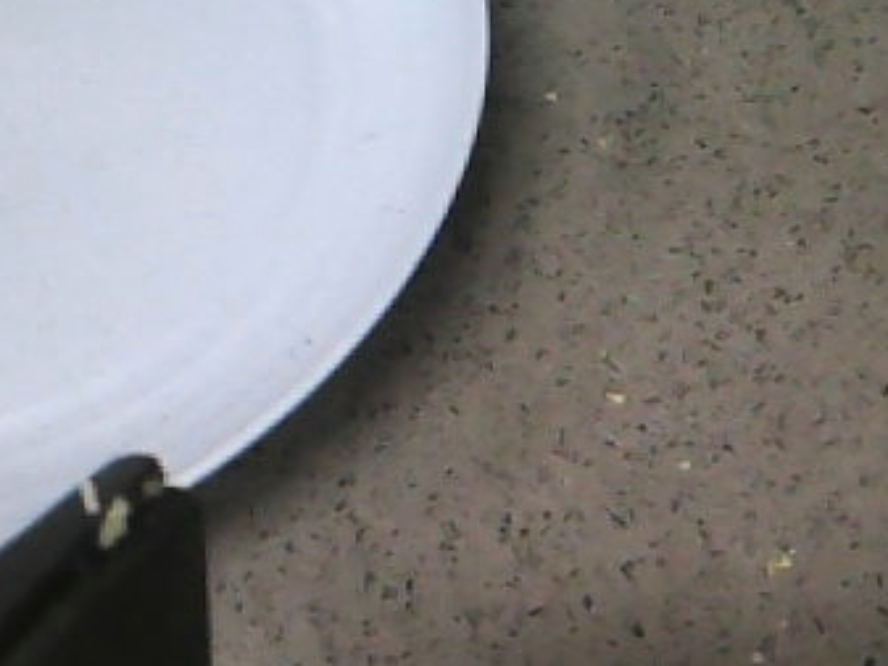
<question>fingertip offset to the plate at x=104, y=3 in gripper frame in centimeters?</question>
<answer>10.8 cm left, 0.4 cm up and 19.6 cm forward to get there.</answer>
